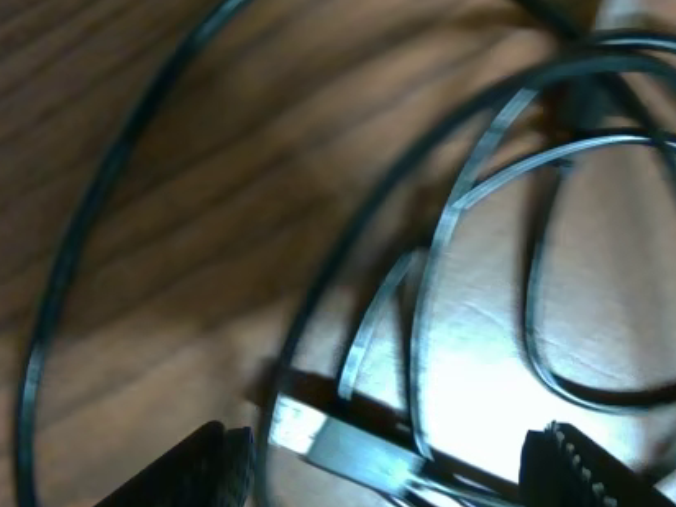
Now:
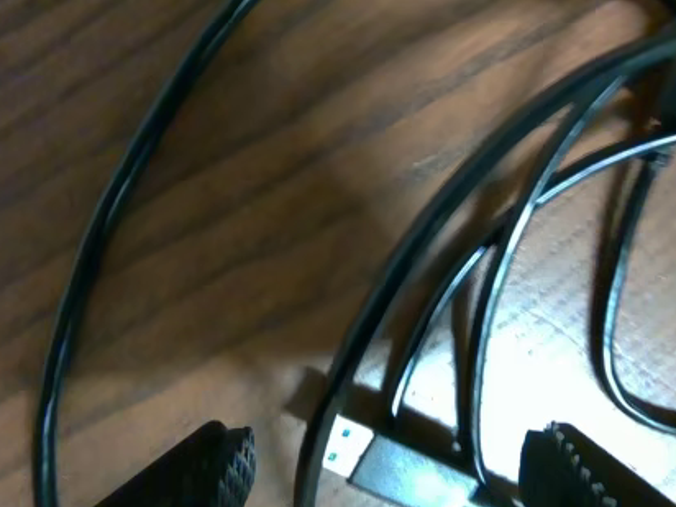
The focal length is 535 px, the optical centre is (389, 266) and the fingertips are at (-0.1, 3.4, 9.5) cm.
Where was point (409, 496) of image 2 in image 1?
[359, 472]
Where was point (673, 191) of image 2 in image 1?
[584, 193]
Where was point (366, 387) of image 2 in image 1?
[315, 374]
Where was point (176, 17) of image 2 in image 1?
[138, 51]
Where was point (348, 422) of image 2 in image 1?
[299, 403]
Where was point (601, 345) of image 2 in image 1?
[526, 331]
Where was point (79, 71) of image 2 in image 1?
[52, 99]
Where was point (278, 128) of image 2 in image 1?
[233, 145]
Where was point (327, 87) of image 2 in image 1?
[277, 108]
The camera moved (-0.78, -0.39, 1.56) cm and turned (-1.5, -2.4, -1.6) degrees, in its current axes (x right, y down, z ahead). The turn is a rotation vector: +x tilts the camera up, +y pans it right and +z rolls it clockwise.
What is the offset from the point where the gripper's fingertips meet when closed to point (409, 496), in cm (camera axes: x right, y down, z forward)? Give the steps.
Match in image 1: (359, 472)
Lens distortion: small
Without the rotation = (359, 472) rotated by (1.5, 2.4, 1.6) degrees = (376, 455)
Parallax in y = 455 − 496 = -41 px
Pixels from centre = 455 − 266 = 189 px
Depth = (focal length × move down − pixels from centre × move ahead) / parallax = (535 × (-0.39) − 189 × 1.56) / (-41) = (-208.65 − 294.84) / (-41) = -503.49 / (-41) = 12.3 cm
Right of the camera = (x − centre x) × depth / focal length = (409 − 389) × 12.3 / 535 = 0.5 cm
Down from the camera = (y − centre y) × depth / focal length = (496 − 266) × 12.3 / 535 = 5.3 cm
From the fingertips = (right, down, depth) − fingertips = (0.5, 5.3, 12.3) − (-0.1, 3.4, 9.5) = (0.6, 1.9, 2.8) cm
Between the fingers? no
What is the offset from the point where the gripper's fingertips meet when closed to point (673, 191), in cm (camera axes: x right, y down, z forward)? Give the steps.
Match in image 1: (584, 193)
Lens distortion: small
Without the rotation = (584, 193) rotated by (1.5, 2.4, 1.6) degrees = (613, 183)
Parallax in x = 613 − 673 = -60 px
Pixels from centre = 613 − 389 = 224 px
Depth = (focal length × move right − pixels from centre × move ahead) / parallax = (535 × (-0.78) − 224 × 1.56) / (-60) = (-417.3 − 349.44) / (-60) = -766.74 / (-60) = 12.8 cm
Right of the camera = (x − centre x) × depth / focal length = (673 − 389) × 12.8 / 535 = 6.8 cm
Down from the camera = (y − centre y) × depth / focal length = (191 − 266) × 12.8 / 535 = -1.8 cm
From the fingertips = (right, down, depth) − fingertips = (6.8, -1.8, 12.8) − (-0.1, 3.4, 9.5) = (6.9, -5.2, 3.3) cm
Between the fingers? no
